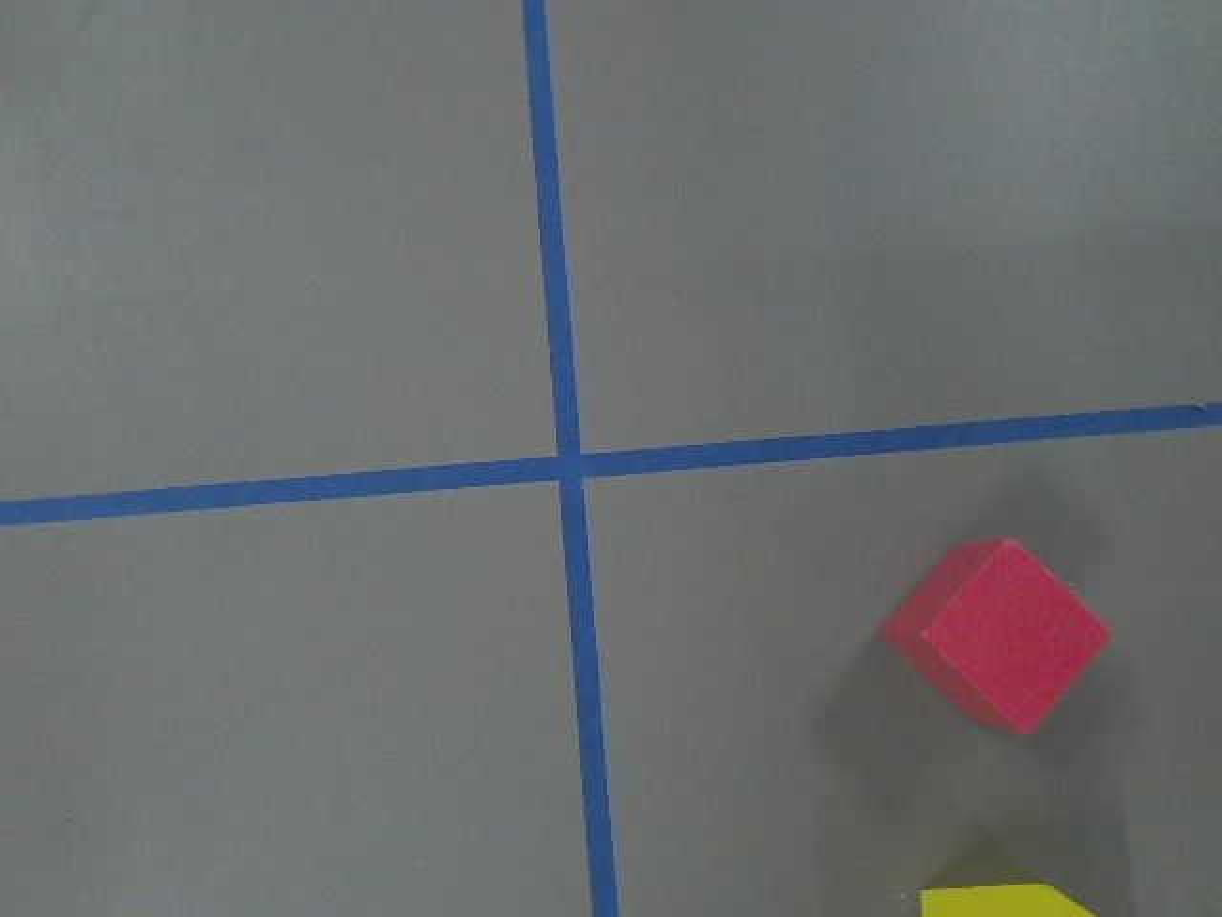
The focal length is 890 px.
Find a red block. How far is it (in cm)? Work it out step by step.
Location: (990, 629)
Edges: (932, 573), (1061, 692)
Apparent size = sqrt((1061 - 932)^2 + (692 - 573)^2) = 176 px
Actual size: about 6.2 cm
Depth = focal length * actual size / apparent size = 890 * 6.2 / 176 = 31.4 cm
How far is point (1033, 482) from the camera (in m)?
0.370
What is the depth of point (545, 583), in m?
0.363
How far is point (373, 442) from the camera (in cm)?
36.9
